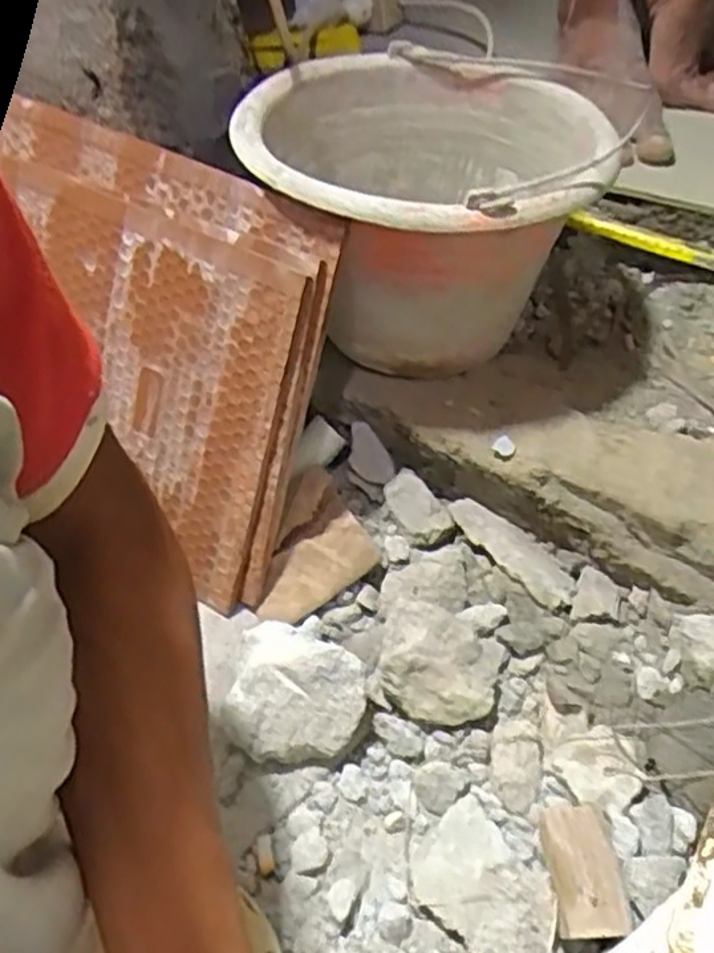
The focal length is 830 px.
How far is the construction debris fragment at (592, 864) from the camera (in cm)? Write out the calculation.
Edges: (570, 804), (597, 940)
Physical size ≈ 7.4 cm
Apparent size = √((597 - 570)² + (940 - 804)²) = 139 px
Distance = focal length · physical size / apparent size = 830 · 7.4 / 139 = 44.2 cm
